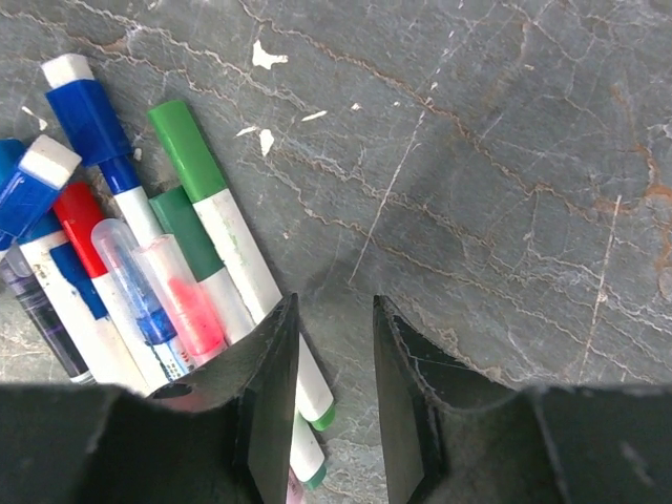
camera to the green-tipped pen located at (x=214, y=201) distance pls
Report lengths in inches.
5.6 in

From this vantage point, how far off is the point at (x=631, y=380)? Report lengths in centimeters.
16.6 cm

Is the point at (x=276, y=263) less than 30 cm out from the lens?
yes

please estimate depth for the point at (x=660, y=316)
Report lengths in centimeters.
15.8 cm

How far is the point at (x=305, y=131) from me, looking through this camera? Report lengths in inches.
5.7 in

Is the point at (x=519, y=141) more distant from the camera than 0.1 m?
yes

